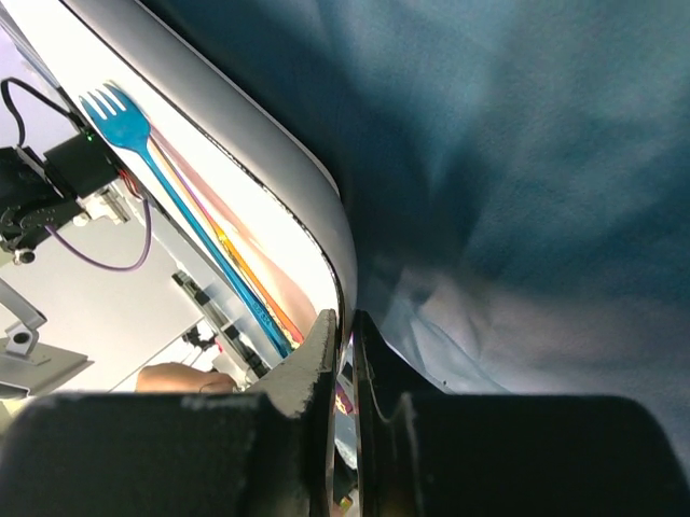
the fork at pixel (135,135) depth from viewpoint (millimetres): 216
the placemat cloth at pixel (518,162) distance from viewpoint (millimetres): 80
camera-to-spot at (458,16) distance (millimetres): 70
